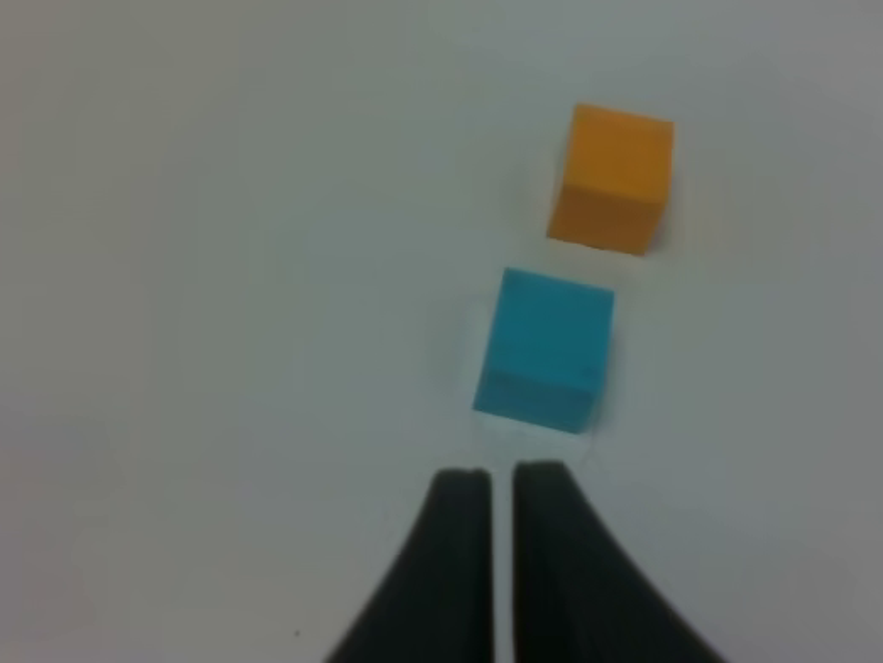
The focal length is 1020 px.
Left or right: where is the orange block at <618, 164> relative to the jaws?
right
